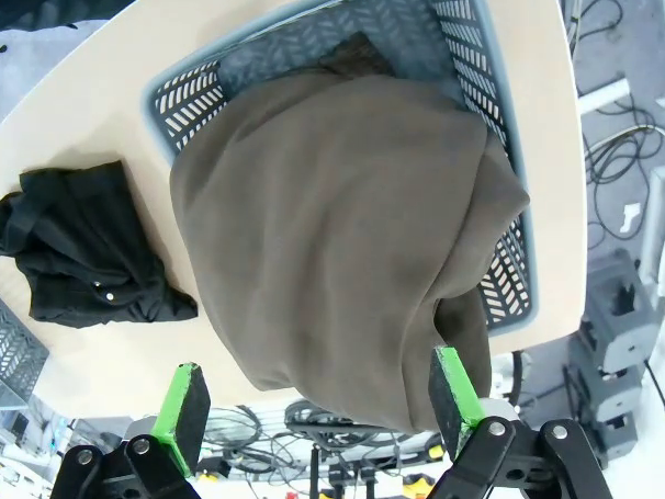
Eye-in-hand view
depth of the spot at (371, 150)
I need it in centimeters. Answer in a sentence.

The range from the camera to the spot at (371, 150) is 19.8cm.

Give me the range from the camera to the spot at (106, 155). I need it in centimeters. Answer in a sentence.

From the lens, the spot at (106, 155) is about 39.0cm away.

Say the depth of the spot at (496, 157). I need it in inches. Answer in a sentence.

Along the camera's viewing axis, the spot at (496, 157) is 7.9in out.

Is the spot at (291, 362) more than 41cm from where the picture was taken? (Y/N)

N

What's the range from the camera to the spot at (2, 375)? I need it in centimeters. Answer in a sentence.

The spot at (2, 375) appears at a camera distance of 51.1cm.

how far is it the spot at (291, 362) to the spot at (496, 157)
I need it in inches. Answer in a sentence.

The spot at (291, 362) and the spot at (496, 157) are 6.6in apart.

